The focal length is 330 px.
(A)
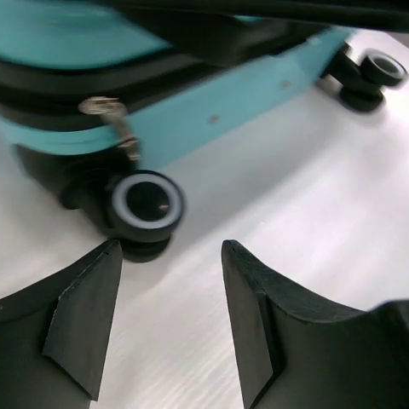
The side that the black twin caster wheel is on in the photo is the right.
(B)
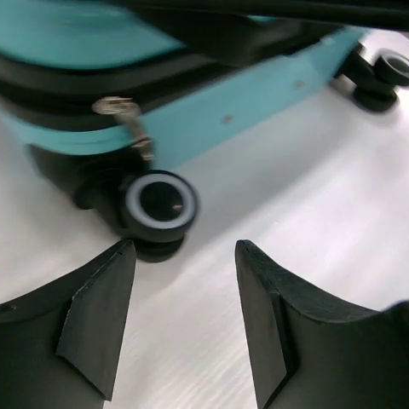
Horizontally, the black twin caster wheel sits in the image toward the right.
